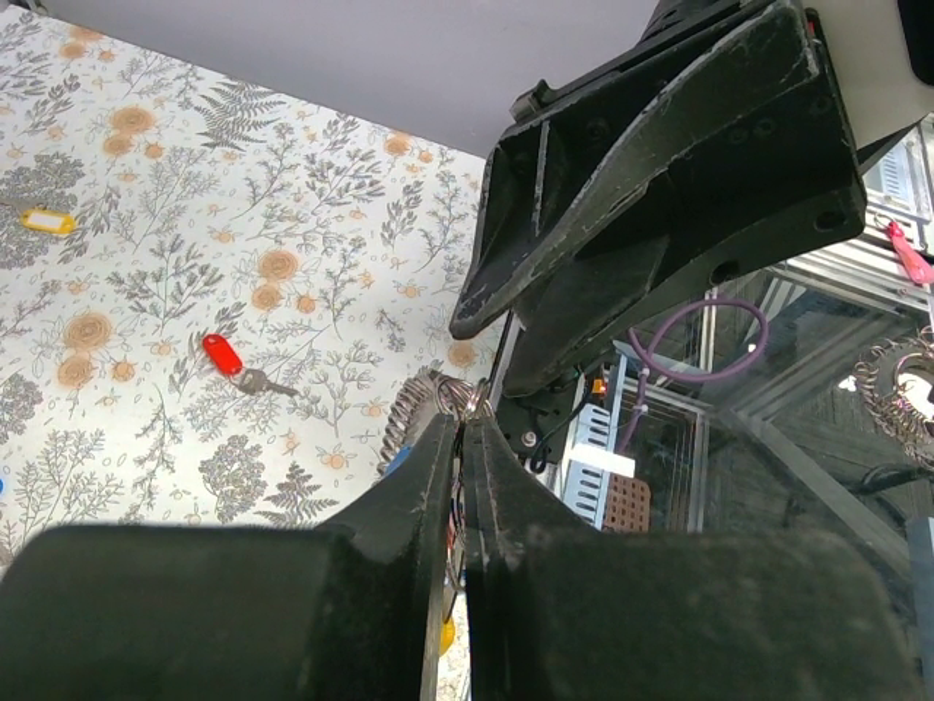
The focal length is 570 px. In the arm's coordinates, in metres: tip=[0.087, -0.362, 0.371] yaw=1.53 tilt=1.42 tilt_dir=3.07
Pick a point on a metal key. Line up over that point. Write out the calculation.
Metal key: at (254, 380)
Where the gripper would land: (376, 607)
Offset right in the image: about -0.128 m
Offset up in the image: about 0.189 m
Image right, in the arm's axes = (cos(yaw), sin(yaw)) = (cos(1.53), sin(1.53)) = (0.041, 0.999)
Image up, in the arm's axes = (-sin(yaw), cos(yaw)) = (-0.999, 0.041)
Move = offset right * image right + offset up * image up = -0.128 * (0.041, 0.999) + 0.189 * (-0.999, 0.041) = (-0.194, -0.120) m
New position = tip + move = (0.087, -0.362) + (-0.194, -0.120) = (-0.107, -0.482) m
Distance to move = sqrt((-0.194)^2 + (-0.120)^2) = 0.228 m
Lined up before the move (within 0.02 m)? 0.228 >= 0.02, so no
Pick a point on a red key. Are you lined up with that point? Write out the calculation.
Red key: at (215, 343)
Where the gripper would land: (376, 607)
Offset right in the image: about -0.168 m
Offset up in the image: about 0.220 m
Image right, in the arm's axes = (cos(yaw), sin(yaw)) = (cos(1.53), sin(1.53)) = (0.041, 0.999)
Image up, in the arm's axes = (-sin(yaw), cos(yaw)) = (-0.999, 0.041)
Move = offset right * image right + offset up * image up = -0.168 * (0.041, 0.999) + 0.220 * (-0.999, 0.041) = (-0.227, -0.159) m
New position = tip + move = (0.087, -0.362) + (-0.227, -0.159) = (-0.140, -0.521) m
Distance to move = sqrt((-0.227)^2 + (-0.159)^2) = 0.277 m
Lined up (within 0.02 m)? 0.277 >= 0.02, so no
